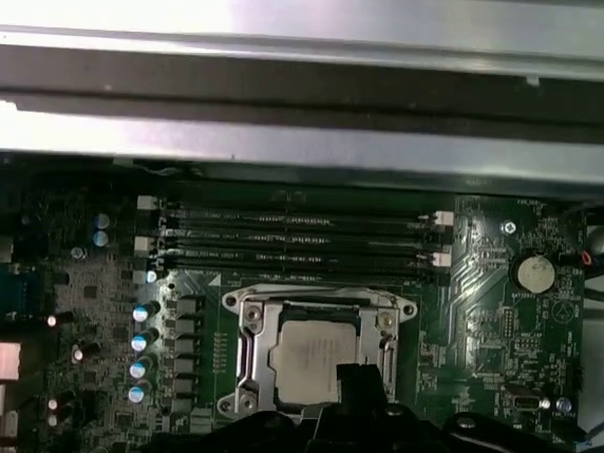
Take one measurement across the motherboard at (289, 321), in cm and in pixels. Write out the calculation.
Physical span ~ 29.2 cm
Opposite edges: (32, 321), (581, 321)
Apparent span = 581 - 32 = 549 px
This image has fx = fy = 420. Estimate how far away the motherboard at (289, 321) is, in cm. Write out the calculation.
Distance from the camera = focal length * physical span / apparent span = 420 * 29.2 / 549 = 22.3 cm
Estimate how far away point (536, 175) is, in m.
0.07
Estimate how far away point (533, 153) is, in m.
0.07
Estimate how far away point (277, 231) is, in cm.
22.1
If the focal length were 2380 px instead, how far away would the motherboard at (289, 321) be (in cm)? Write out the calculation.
Distance from the camera = focal length * physical span / apparent span = 2380 * 29.2 / 549 = 126.6 cm
